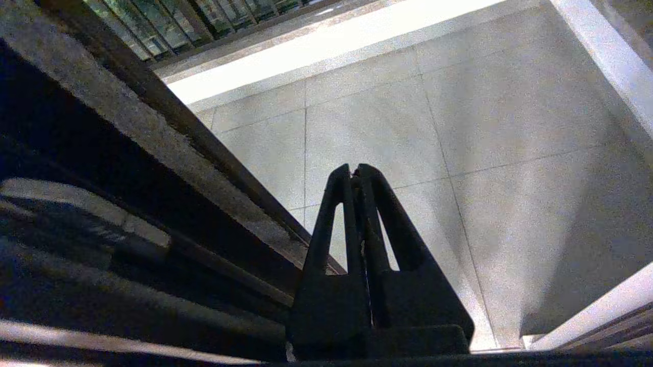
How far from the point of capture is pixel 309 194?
1.52 metres

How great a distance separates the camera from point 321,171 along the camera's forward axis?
1543 millimetres

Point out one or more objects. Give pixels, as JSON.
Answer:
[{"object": "pale tiled floor", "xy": [433, 118]}, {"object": "dark door track", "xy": [169, 152]}]
